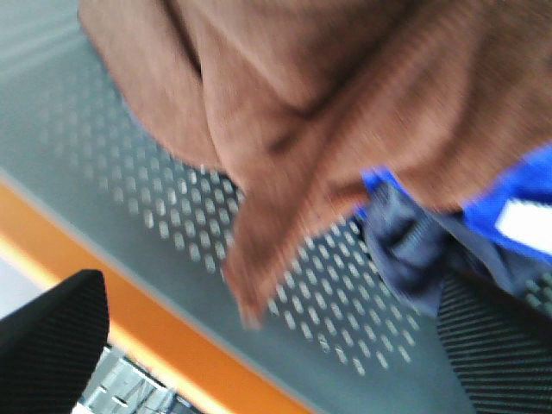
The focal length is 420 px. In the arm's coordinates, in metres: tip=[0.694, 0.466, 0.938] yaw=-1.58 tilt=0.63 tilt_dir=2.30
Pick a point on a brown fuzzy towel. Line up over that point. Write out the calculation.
Brown fuzzy towel: at (328, 96)
Where the gripper would land: (368, 147)
Offset right in the image: about -0.021 m
Offset up in the image: about 0.016 m
Image right, in the arm's axes = (cos(yaw), sin(yaw)) = (cos(-1.58), sin(-1.58)) = (-0.009, -1.000)
Image up, in the arm's axes = (-sin(yaw), cos(yaw)) = (1.000, -0.009)
Move = offset right * image right + offset up * image up = -0.021 * (-0.009, -1.000) + 0.016 * (1.000, -0.009) = (0.016, 0.021) m
Target = tip + move = (0.694, 0.466) + (0.016, 0.021) = (0.710, 0.487) m
Distance to move = sqrt(0.016^2 + 0.021^2) = 0.026 m
Already lined up (within 0.02 m)? 0.026 >= 0.02, so no
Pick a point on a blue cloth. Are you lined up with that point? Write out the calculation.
Blue cloth: at (517, 216)
Where the gripper would land: (368, 147)
Offset right in the image: about 0.069 m
Offset up in the image: about -0.045 m
Image right, in the arm's axes = (cos(yaw), sin(yaw)) = (cos(-1.58), sin(-1.58)) = (-0.009, -1.000)
Image up, in the arm's axes = (-sin(yaw), cos(yaw)) = (1.000, -0.009)
Move = offset right * image right + offset up * image up = 0.069 * (-0.009, -1.000) + (-0.045) * (1.000, -0.009) = (-0.046, -0.069) m
Target = tip + move = (0.694, 0.466) + (-0.046, -0.069) = (0.648, 0.397) m
Distance to move = sqrt((-0.046)^2 + (-0.069)^2) = 0.083 m
Lined up (within 0.02 m)? 0.083 >= 0.02, so no
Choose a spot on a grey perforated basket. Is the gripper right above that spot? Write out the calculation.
Grey perforated basket: at (130, 172)
Where the gripper would land: (368, 147)
Offset right in the image: about -0.129 m
Offset up in the image: about -0.063 m
Image right, in the arm's axes = (cos(yaw), sin(yaw)) = (cos(-1.58), sin(-1.58)) = (-0.009, -1.000)
Image up, in the arm's axes = (-sin(yaw), cos(yaw)) = (1.000, -0.009)
Move = offset right * image right + offset up * image up = -0.129 * (-0.009, -1.000) + (-0.063) * (1.000, -0.009) = (-0.062, 0.130) m
Target = tip + move = (0.694, 0.466) + (-0.062, 0.130) = (0.632, 0.596) m
Distance to move = sqrt((-0.062)^2 + 0.130^2) = 0.144 m
Lined up (within 0.02 m)? 0.144 >= 0.02, so no
